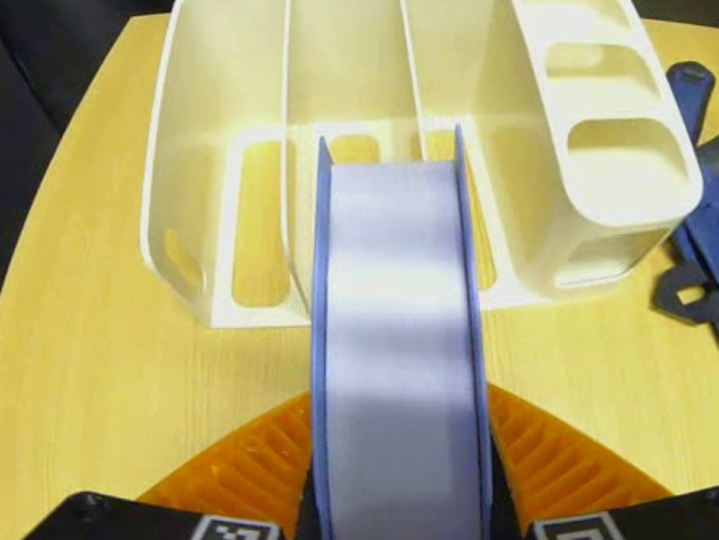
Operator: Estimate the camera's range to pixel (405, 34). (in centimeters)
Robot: 33.7 cm
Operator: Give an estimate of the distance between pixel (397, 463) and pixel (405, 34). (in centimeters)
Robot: 33.2 cm
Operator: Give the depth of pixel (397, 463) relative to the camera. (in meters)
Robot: 0.116 m
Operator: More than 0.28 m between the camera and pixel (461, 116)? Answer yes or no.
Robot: yes
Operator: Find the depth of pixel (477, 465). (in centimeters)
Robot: 11.3 cm
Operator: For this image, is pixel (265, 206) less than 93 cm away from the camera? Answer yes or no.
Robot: yes
